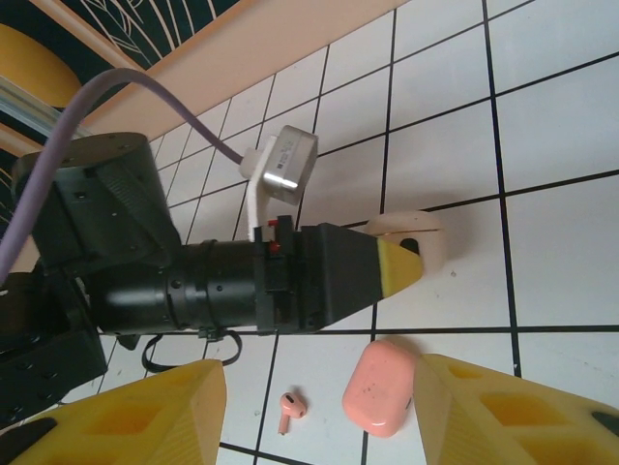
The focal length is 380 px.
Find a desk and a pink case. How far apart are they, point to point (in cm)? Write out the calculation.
Desk: pixel (551, 126), depth ≈ 28.2 cm
Pink case: pixel (380, 399), depth ≈ 25.2 cm
Offset across the image ≈ 23.2 cm
Depth offset = 28.2 - 25.2 = 3.0 cm
Straight-line distance = √(offset across the image² + depth offset²) = √(23.2² + 3.0²) = 23.4 cm
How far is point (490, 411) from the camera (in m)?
0.068
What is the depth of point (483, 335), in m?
0.249
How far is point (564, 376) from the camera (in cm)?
21.4
